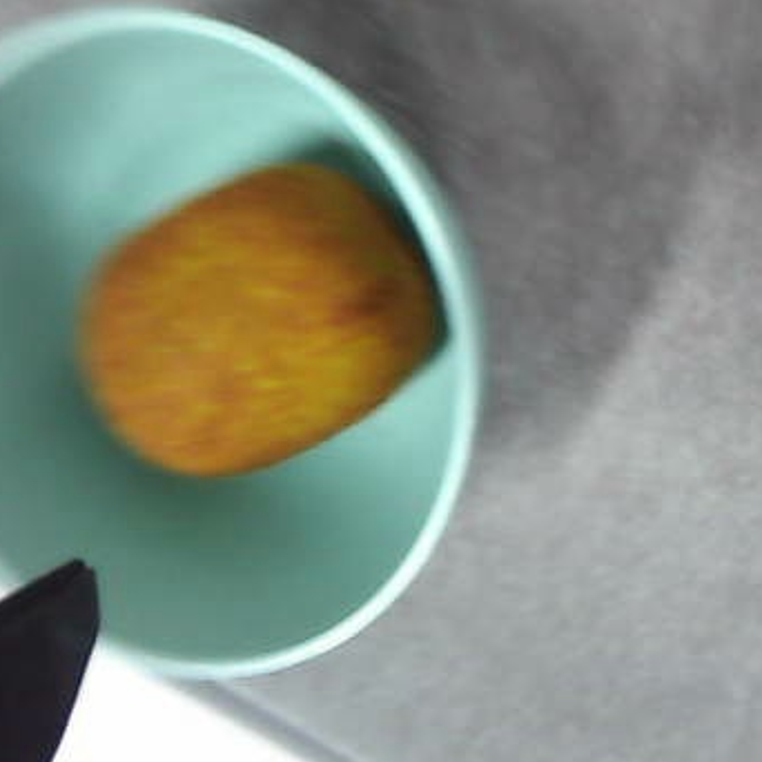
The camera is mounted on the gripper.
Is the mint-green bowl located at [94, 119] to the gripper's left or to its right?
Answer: left
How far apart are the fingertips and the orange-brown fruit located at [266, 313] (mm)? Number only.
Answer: 81
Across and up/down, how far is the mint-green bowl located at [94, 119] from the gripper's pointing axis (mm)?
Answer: left: 74; up: 42
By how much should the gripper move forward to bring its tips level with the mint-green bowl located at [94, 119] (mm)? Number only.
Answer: 98
